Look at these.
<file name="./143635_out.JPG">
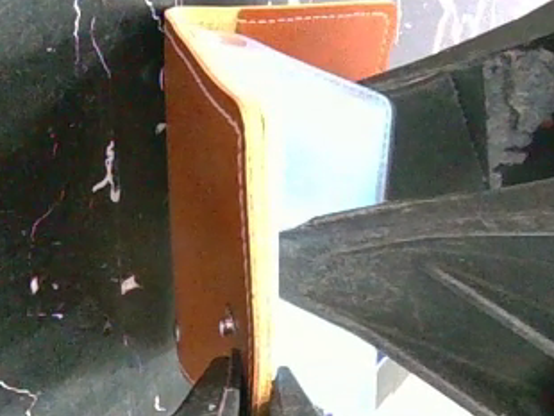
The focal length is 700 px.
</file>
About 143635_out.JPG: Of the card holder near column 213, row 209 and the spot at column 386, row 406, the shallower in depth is the card holder near column 213, row 209.
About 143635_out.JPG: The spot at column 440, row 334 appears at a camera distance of 15.0 cm.
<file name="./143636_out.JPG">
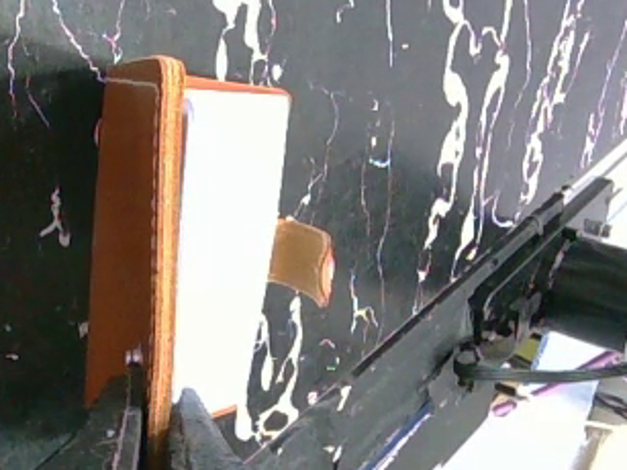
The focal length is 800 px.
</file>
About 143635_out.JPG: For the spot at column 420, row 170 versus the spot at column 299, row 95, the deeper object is the spot at column 420, row 170.
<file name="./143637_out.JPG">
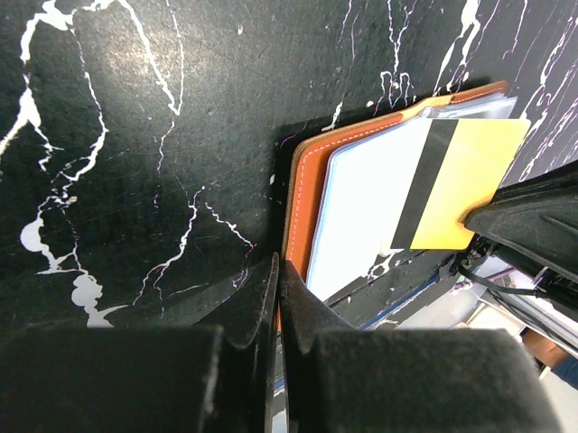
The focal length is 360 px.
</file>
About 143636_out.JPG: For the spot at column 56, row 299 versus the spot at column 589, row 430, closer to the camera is the spot at column 56, row 299.
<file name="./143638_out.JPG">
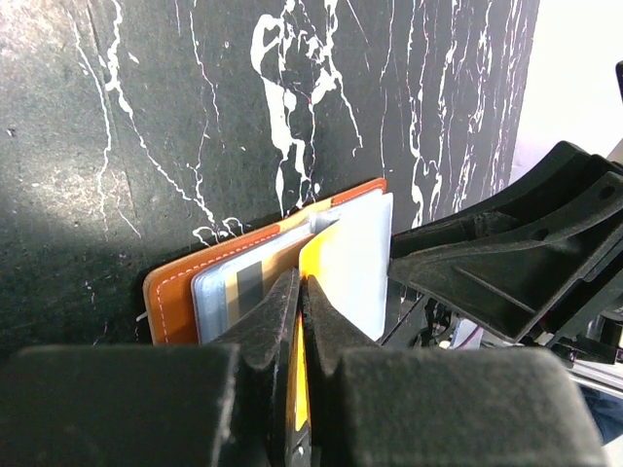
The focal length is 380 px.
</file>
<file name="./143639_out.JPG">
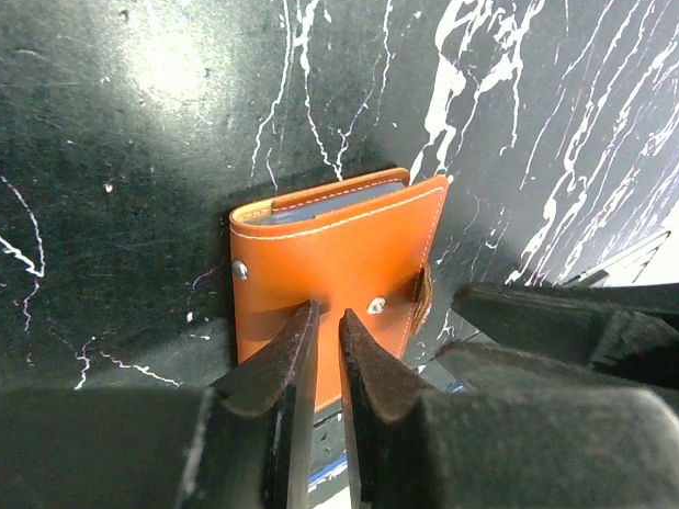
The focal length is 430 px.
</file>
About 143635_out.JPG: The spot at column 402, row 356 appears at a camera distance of 14.9 cm.
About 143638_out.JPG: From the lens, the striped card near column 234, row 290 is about 13.3 cm away.
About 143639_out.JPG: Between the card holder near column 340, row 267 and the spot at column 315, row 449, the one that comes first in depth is the card holder near column 340, row 267.
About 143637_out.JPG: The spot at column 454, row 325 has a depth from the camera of 73.7 cm.
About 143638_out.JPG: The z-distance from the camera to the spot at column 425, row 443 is 2.9 cm.
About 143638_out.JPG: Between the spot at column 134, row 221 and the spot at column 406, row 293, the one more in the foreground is the spot at column 134, row 221.
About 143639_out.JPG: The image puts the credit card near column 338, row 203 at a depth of 13.9 cm.
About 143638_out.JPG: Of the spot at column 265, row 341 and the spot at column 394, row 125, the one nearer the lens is the spot at column 265, row 341.
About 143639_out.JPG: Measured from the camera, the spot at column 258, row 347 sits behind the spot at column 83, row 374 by 2.5 cm.
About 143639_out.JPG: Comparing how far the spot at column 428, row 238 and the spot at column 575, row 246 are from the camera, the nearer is the spot at column 428, row 238.
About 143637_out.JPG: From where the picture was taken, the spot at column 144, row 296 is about 12.2 cm away.
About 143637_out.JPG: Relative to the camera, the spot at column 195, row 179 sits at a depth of 10.8 cm.
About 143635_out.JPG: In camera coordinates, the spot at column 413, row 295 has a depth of 14.5 cm.
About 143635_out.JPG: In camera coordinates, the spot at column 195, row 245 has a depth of 15.3 cm.
